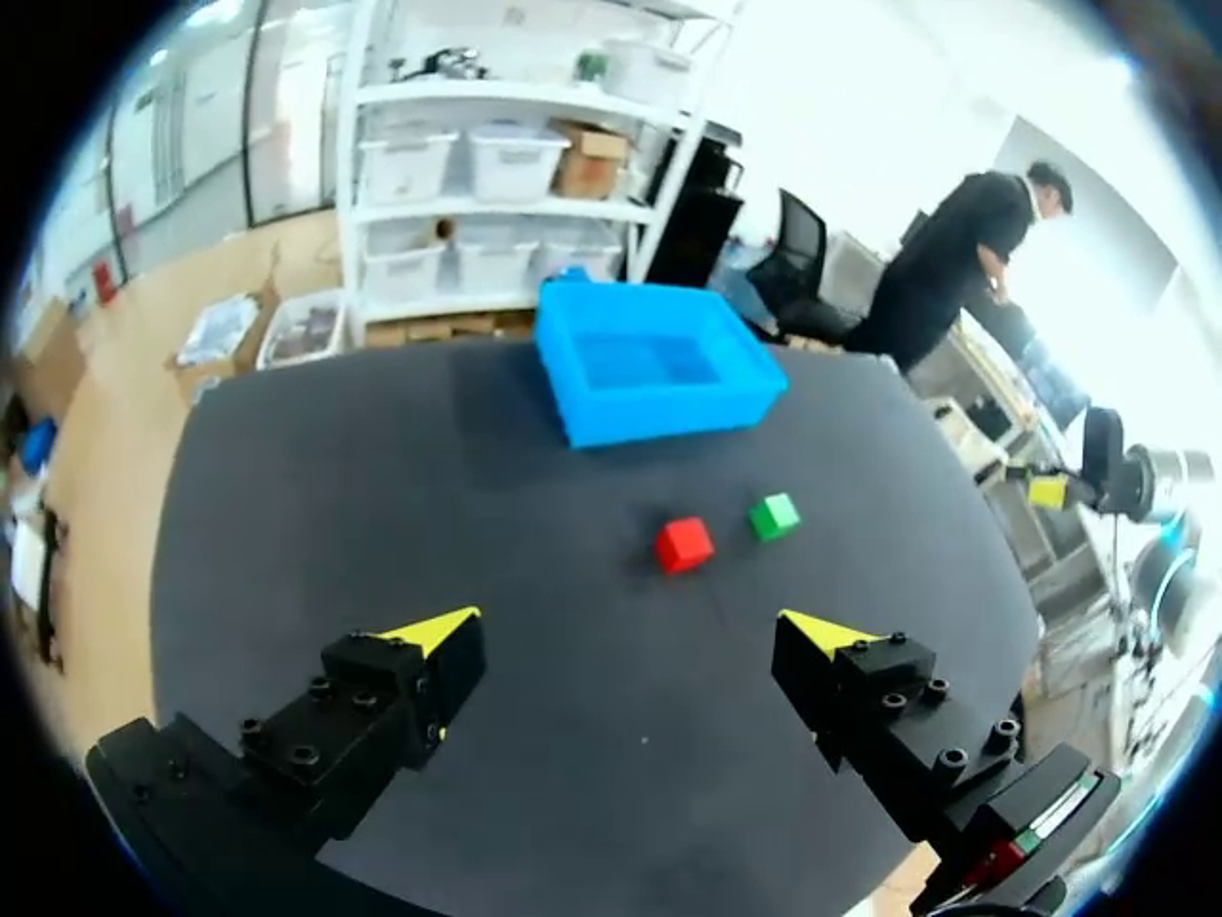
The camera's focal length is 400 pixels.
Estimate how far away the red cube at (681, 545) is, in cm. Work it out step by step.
Physical size ≈ 4.5 cm
Edge pixels: (655, 554), (710, 536)
Apparent size = √((710 - 655)² + (554 - 536)²) = 58 px
Distance from the camera = focal length × physical size / apparent size = 400 × 4.5 / 58 = 31.0 cm
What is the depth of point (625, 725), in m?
0.232
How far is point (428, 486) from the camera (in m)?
0.293
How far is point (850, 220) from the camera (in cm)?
216.0
